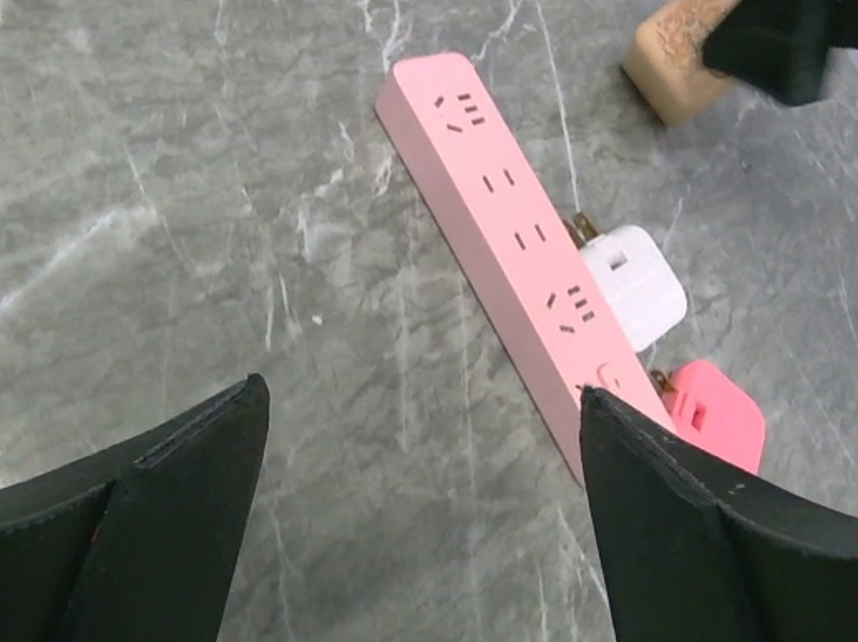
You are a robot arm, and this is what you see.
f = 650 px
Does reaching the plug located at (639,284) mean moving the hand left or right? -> Right.
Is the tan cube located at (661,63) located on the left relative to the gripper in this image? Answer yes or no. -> No.
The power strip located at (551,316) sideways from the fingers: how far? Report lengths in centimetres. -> 4.7 centimetres to the right.
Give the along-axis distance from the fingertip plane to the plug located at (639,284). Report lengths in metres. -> 0.135 metres.
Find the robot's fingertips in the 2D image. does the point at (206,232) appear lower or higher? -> Higher.
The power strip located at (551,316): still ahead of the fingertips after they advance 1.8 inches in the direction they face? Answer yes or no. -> Yes.
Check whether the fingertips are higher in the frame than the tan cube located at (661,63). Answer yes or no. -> No.
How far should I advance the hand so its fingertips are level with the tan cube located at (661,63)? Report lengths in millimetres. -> 252 millimetres.
